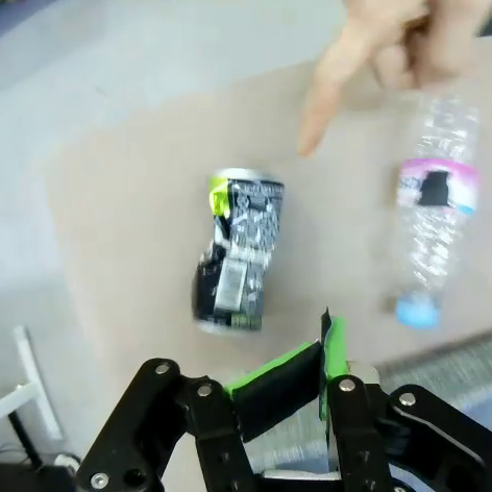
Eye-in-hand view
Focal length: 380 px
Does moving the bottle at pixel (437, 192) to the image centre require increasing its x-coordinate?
no
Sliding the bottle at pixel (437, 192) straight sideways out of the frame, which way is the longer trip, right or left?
left
